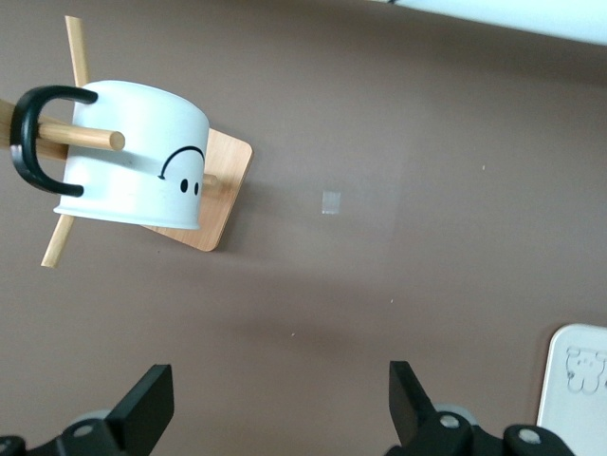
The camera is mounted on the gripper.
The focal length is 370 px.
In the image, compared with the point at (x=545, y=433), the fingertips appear higher.
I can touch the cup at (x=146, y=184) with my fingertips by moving 9.1 centimetres left, 8.6 centimetres up and 7.5 centimetres forward.
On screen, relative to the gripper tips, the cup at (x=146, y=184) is higher.
